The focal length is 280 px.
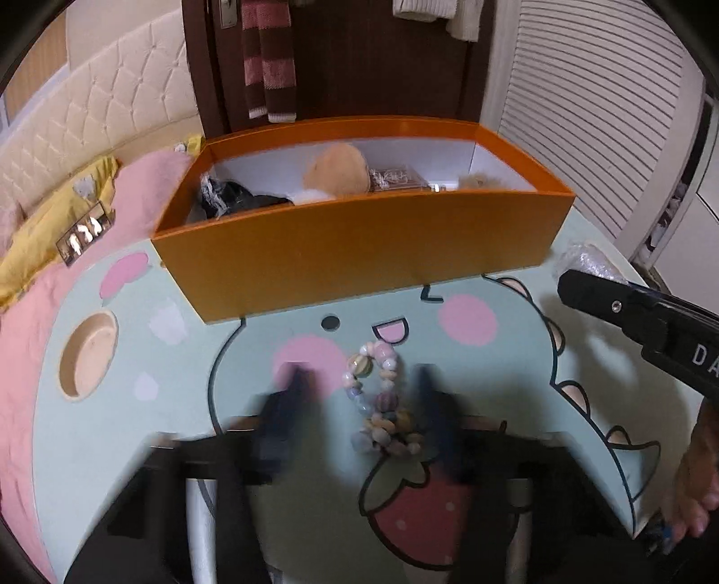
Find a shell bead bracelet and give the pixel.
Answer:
(382, 400)

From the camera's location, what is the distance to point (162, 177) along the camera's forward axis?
0.463m

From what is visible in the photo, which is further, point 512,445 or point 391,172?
point 391,172

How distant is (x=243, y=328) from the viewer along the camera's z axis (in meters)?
0.145

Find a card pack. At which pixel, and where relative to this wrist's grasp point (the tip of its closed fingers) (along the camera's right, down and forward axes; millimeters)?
(396,178), offset (32, -134, 77)

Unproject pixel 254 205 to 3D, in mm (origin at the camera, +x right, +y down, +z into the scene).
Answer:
(-55, -51, 134)

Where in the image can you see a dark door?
[382, 59]

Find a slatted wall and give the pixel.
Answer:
(598, 126)

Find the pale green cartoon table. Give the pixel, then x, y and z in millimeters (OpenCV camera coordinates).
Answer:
(517, 369), at (87, 37, 129)

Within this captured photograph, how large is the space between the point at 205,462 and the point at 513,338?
0.159 meters

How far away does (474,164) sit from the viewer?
0.745 feet

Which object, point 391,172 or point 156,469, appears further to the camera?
point 391,172

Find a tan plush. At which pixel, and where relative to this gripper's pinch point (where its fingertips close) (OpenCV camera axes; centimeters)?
[337,173], offset (-1.4, -12.4, 4.9)

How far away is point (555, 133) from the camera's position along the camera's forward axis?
43.4 centimetres

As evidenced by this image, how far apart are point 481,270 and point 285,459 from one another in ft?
0.511

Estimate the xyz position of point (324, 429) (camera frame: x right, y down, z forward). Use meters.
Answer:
(-0.015, 0.057, 0.113)

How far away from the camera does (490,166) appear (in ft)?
0.675

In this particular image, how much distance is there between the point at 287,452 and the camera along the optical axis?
0.105m

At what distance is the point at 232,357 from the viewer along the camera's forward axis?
134mm

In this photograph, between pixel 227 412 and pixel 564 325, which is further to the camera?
pixel 564 325

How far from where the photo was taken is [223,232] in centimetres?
10.0

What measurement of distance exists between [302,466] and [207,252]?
0.332 feet

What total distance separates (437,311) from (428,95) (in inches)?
29.76
